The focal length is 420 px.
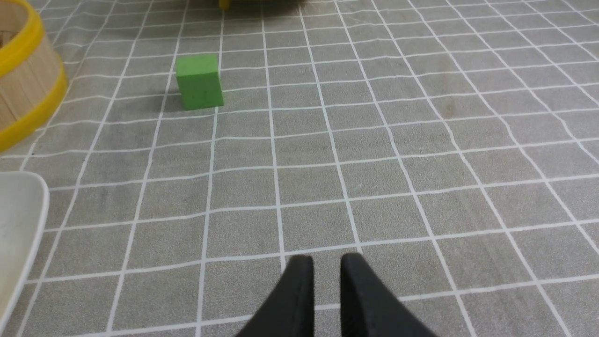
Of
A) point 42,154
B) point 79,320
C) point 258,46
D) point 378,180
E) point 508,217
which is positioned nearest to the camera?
point 79,320

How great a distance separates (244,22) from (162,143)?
24.1cm

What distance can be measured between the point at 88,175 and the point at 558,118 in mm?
389

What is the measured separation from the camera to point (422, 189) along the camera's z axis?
1.006ft

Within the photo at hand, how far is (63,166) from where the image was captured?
0.33 meters

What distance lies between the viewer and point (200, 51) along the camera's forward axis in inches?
18.55

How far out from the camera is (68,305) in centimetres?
24.4

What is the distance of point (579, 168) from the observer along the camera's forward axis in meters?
0.32

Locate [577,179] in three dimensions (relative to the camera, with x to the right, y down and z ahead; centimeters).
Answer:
(19.7, 0.2, 31.2)

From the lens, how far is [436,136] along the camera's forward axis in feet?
1.15

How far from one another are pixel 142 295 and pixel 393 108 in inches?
10.07

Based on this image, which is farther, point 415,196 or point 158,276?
point 415,196

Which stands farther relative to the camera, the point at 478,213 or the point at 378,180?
the point at 378,180

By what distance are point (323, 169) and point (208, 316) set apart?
0.454 feet

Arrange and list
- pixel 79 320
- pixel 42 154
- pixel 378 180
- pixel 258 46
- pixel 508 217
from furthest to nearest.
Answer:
pixel 258 46 > pixel 42 154 > pixel 378 180 > pixel 508 217 > pixel 79 320

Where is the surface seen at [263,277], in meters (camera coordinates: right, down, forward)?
(-0.027, 0.061, 0.255)

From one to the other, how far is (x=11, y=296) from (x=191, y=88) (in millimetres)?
213

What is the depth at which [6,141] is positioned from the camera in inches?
13.68

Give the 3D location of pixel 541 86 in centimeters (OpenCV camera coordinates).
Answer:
(22.2, -8.6, 40.6)

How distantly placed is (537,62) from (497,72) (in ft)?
0.17

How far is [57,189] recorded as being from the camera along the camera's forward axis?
0.31 metres

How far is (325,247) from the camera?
270 millimetres

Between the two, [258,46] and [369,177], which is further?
[258,46]
